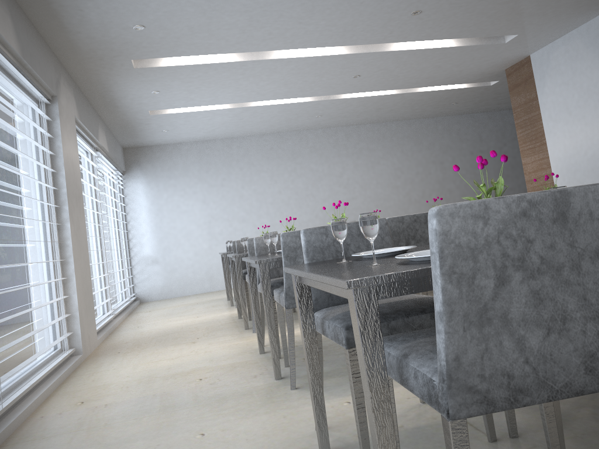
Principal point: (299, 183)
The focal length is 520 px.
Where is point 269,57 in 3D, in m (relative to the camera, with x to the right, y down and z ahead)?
(-0.30, -1.27, 5.18)

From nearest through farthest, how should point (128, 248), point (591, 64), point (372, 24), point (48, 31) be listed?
point (48, 31), point (372, 24), point (591, 64), point (128, 248)

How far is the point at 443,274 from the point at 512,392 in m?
0.25

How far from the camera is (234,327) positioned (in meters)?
4.60

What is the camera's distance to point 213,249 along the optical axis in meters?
8.50

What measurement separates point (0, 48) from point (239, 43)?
2.04 meters

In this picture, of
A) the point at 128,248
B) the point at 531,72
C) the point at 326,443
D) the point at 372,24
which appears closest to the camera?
the point at 326,443

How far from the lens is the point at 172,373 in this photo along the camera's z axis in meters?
3.18

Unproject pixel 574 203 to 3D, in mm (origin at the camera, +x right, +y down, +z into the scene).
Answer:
(506, 36, 950)

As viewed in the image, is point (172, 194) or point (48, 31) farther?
point (172, 194)

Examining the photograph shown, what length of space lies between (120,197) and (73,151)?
3819 mm

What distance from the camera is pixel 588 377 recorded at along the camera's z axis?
0.95 metres

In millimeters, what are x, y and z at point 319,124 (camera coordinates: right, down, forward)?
(340, -1003, 8702)

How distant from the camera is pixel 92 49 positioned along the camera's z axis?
14.2 ft

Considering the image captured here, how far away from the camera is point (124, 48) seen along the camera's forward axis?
14.4 feet

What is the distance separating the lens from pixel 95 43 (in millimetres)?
4214

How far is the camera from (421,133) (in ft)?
31.1

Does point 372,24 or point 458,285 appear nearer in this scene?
point 458,285

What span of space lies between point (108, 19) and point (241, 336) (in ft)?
8.60

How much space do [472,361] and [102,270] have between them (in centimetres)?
576

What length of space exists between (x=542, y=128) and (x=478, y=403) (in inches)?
239

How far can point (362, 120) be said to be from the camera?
8.92 metres

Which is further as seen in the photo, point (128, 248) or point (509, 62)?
point (128, 248)
